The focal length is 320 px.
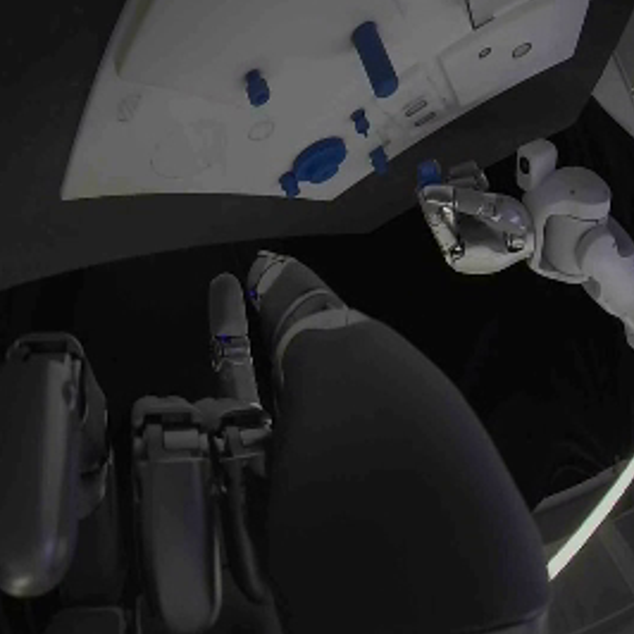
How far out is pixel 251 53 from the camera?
0.157m

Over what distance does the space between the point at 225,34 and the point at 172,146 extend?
10.2cm

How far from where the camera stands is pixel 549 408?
0.971 metres

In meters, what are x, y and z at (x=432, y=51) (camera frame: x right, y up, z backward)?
(0.099, 0.184, -0.233)

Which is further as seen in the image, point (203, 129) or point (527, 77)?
point (527, 77)

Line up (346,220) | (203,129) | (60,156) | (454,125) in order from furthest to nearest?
(346,220) > (454,125) > (203,129) > (60,156)

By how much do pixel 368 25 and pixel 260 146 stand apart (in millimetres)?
138

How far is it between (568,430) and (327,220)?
3.656 ft

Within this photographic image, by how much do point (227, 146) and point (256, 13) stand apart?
0.129 meters

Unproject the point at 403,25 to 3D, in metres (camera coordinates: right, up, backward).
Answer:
(0.058, 0.156, -0.178)

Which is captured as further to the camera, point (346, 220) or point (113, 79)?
point (346, 220)

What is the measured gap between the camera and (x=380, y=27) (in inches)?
6.81

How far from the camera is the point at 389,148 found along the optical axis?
402 mm

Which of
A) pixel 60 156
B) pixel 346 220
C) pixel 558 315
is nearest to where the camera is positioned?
pixel 60 156

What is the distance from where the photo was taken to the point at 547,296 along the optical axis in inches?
38.21

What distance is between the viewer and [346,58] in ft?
0.629

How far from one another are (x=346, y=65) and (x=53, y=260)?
0.298 metres

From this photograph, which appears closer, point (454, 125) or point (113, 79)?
point (113, 79)

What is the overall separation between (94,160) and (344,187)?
0.356 metres

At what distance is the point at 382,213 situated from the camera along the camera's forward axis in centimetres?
74.2

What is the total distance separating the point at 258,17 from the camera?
136mm

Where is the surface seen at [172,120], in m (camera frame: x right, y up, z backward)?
(-0.096, 0.110, -0.192)

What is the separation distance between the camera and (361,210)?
0.651 metres
